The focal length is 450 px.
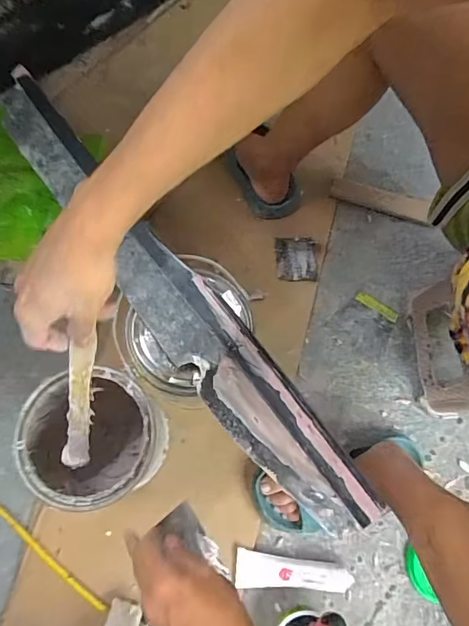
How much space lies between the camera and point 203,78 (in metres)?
0.266

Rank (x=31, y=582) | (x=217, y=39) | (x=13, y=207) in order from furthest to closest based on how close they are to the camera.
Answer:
(x=13, y=207), (x=31, y=582), (x=217, y=39)

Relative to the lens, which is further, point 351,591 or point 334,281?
point 334,281

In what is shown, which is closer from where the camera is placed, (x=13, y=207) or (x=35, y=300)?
(x=35, y=300)

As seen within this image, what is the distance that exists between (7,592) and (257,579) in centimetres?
36.5

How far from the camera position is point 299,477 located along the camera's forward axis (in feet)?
1.614

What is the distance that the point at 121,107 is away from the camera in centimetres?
89.6

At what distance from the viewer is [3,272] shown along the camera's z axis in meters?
0.773

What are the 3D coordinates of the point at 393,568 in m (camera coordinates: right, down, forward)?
(0.242, 0.388, 0.704)

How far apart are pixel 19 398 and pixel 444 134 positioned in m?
0.715

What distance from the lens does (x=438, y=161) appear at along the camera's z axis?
53.8 cm

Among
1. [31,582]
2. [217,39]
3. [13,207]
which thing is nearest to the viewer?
[217,39]

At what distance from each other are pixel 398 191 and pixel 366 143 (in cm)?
12.1

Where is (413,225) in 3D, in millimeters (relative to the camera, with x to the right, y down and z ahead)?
(331, -161, 843)

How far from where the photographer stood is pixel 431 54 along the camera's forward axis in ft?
1.435

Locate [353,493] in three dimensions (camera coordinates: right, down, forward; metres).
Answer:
(0.120, 0.182, 0.466)

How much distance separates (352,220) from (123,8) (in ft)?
2.188

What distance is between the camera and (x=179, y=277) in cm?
55.7

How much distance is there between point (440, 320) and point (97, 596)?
69.7cm

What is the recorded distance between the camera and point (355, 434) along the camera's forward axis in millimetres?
748

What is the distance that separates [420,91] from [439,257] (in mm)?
423

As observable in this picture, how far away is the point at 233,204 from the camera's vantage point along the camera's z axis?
828 mm
